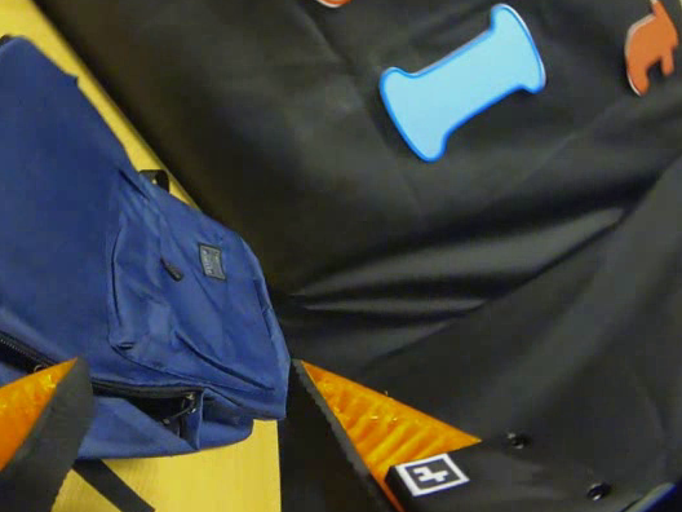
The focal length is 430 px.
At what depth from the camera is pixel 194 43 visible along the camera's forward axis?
448mm

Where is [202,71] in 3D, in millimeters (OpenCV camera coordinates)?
(-173, -276, 474)

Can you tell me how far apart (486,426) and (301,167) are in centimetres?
63.7

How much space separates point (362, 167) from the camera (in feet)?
1.976

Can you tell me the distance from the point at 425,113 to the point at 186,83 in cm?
34.8

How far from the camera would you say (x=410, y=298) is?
0.793 meters

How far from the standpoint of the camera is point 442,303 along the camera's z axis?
82.5 centimetres

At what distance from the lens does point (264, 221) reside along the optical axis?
63.0cm

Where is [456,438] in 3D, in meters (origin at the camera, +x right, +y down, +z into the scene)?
(0.036, 0.057, 0.103)

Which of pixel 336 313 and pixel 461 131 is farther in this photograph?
pixel 336 313

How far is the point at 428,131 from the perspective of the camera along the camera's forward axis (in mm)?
591

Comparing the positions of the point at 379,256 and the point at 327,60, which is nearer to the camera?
the point at 327,60

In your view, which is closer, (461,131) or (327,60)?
(327,60)

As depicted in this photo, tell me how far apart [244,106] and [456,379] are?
68.6 cm

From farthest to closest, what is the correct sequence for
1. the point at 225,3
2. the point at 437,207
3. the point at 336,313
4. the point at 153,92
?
the point at 336,313 → the point at 437,207 → the point at 153,92 → the point at 225,3

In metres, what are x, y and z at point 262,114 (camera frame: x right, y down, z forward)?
(-0.100, -0.218, 0.526)

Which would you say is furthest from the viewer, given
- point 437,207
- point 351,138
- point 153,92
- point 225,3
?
point 437,207

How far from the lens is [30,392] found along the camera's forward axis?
0.096m

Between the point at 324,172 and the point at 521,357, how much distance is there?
0.573 meters

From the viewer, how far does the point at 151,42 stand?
1.423ft

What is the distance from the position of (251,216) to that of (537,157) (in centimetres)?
52.0

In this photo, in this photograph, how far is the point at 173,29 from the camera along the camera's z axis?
42.9 centimetres

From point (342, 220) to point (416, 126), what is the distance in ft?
0.655
